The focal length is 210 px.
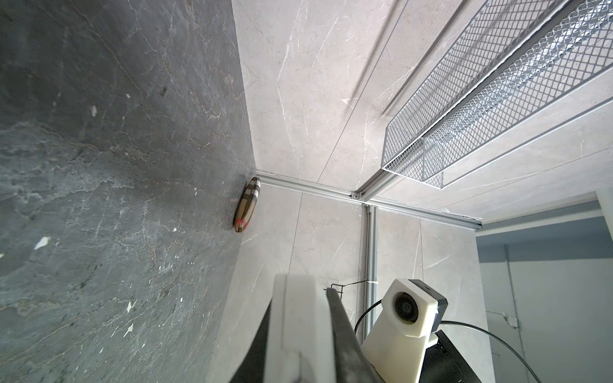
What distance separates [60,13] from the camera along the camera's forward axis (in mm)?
98

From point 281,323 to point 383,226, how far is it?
86.6 centimetres

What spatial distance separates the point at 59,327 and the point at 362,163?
62.7 cm

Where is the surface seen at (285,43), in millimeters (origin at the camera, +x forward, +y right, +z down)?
(351, -33, -212)

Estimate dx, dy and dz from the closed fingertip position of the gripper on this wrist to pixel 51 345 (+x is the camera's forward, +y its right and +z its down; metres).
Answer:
(0.032, -0.148, 0.039)

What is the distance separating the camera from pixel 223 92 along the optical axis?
308mm

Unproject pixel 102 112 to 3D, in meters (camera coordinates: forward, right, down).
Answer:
(0.129, -0.122, -0.039)

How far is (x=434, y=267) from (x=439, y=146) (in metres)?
0.612

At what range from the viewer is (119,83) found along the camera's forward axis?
5.35 inches

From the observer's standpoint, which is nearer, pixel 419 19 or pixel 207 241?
pixel 419 19

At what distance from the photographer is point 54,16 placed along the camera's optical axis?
3.78 inches

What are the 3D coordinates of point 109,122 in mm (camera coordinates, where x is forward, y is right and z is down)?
(135, -124, -35)

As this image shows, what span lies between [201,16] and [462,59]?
0.312 meters

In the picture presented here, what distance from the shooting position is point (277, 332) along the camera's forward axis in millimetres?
61

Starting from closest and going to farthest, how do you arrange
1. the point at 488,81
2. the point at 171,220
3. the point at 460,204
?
1. the point at 171,220
2. the point at 488,81
3. the point at 460,204

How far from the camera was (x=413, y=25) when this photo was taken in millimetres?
298

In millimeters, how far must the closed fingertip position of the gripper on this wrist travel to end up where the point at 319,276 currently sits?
728

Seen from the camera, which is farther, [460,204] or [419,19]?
[460,204]

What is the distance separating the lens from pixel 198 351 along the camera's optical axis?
0.441 m

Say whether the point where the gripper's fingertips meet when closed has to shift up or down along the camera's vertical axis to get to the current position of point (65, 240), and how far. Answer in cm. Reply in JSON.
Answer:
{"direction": "up", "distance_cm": 1.9}

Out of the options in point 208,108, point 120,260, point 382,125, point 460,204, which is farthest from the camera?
point 460,204

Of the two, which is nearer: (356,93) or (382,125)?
(356,93)

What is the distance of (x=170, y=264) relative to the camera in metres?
0.249

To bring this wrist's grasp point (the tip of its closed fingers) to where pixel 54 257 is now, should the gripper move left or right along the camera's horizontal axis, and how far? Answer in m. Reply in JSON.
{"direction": "left", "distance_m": 0.137}

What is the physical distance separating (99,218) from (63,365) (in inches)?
3.50

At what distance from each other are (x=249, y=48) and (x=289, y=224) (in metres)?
0.579

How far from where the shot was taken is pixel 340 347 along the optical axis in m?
0.063
